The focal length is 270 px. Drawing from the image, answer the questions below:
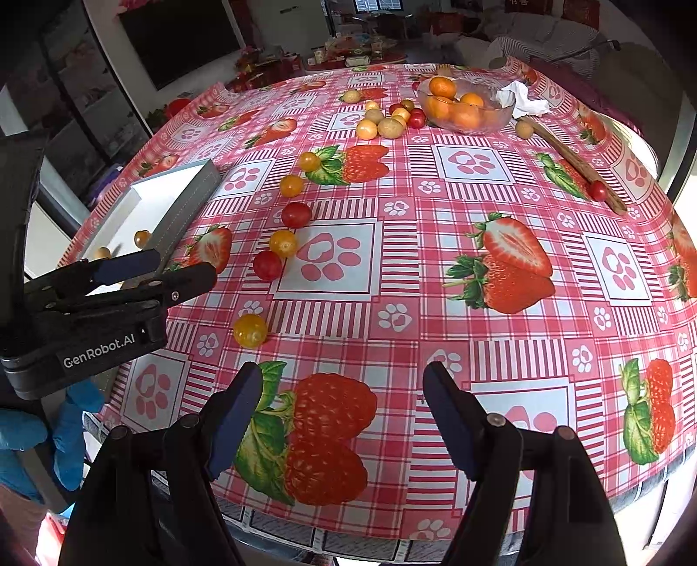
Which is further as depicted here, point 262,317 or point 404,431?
point 262,317

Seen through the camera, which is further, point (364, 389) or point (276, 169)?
point (276, 169)

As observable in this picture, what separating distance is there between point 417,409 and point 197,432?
0.106m

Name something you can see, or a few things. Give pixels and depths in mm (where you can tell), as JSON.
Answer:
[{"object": "yellow fruit", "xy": [249, 330], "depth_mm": 153}, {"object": "wooden stick", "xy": [575, 161]}, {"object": "crumpled white tissue", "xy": [525, 100]}, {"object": "red tomato", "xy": [598, 190]}]

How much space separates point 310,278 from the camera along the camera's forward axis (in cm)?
18.3

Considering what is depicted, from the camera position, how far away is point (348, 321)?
162 mm

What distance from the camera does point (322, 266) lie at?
0.612 feet

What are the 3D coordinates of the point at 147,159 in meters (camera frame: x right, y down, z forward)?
(-0.380, -0.273, 0.371)

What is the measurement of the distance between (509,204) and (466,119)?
119 millimetres

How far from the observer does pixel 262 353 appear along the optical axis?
0.162 metres

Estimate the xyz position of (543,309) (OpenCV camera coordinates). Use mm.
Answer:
(129, 8, 136)

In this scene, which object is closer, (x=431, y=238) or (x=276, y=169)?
(x=431, y=238)

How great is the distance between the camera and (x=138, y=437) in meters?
0.060

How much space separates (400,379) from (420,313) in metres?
0.041

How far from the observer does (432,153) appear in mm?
234

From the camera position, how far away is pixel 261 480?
12.0 cm

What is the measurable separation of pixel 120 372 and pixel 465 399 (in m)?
0.263

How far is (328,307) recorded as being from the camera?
16.9 centimetres
